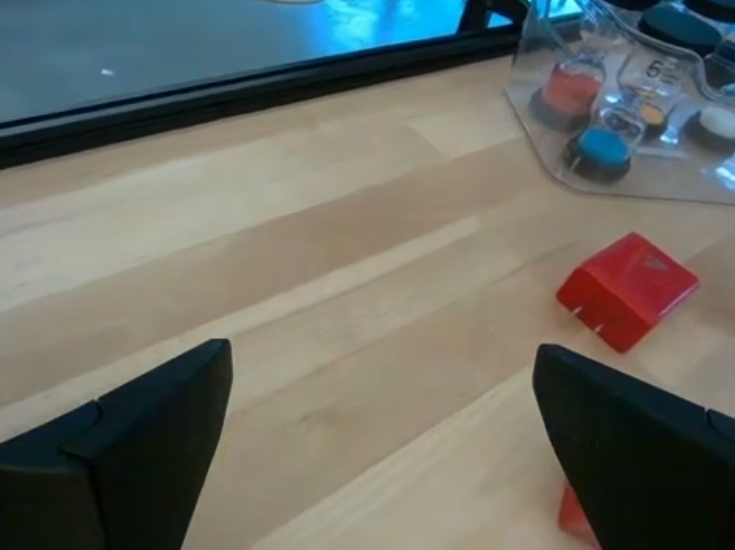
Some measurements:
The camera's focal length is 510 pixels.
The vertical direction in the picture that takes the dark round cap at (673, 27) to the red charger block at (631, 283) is down.
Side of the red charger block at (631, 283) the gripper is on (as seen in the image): left
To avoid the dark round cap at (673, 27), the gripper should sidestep left.
